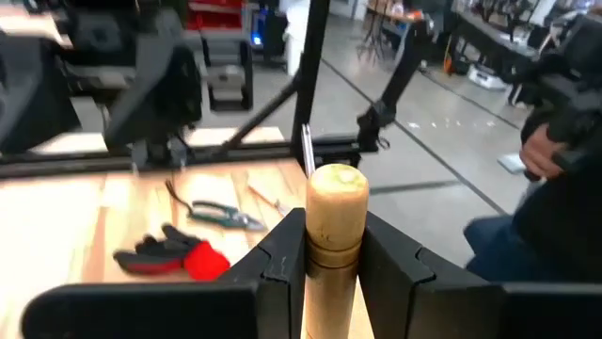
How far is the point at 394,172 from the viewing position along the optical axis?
2545 mm

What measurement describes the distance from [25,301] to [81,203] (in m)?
0.219

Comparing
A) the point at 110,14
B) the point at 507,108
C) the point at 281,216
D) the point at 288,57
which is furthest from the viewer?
the point at 507,108

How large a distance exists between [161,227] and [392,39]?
231.54 inches

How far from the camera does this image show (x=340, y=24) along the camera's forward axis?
5.923m

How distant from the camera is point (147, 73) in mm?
176

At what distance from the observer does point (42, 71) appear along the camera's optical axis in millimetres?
171

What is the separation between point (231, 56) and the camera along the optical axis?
0.211 metres

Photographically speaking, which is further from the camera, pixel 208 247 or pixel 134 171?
pixel 134 171

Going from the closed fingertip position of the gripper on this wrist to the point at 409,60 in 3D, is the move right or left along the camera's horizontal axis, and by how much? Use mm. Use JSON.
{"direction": "right", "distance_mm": 245}

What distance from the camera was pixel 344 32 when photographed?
582.1 centimetres

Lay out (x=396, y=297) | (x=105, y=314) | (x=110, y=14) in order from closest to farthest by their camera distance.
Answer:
1. (x=105, y=314)
2. (x=396, y=297)
3. (x=110, y=14)

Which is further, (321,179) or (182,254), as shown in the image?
(182,254)

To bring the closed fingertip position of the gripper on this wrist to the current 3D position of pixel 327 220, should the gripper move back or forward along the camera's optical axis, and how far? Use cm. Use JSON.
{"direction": "back", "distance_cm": 2.5}

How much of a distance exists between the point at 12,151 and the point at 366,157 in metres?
2.630

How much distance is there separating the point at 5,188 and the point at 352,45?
18.869 feet

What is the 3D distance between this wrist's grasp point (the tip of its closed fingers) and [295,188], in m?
0.672

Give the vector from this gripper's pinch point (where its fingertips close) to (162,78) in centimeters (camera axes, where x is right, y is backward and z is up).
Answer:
(-9.4, -7.1, 7.5)

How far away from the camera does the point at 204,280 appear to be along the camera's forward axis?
1.612ft

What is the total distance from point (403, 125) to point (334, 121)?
0.841 m

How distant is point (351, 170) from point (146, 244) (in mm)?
535

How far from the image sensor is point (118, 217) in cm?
61.0

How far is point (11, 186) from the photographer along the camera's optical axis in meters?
0.630

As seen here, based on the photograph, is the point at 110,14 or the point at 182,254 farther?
the point at 182,254

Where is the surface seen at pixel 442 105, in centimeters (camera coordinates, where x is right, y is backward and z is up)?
(192.2, -419.0, 91.9)

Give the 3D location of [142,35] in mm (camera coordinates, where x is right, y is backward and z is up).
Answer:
(-108, -202, 92)

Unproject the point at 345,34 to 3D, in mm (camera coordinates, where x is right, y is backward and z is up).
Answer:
(804, -5775, 2626)
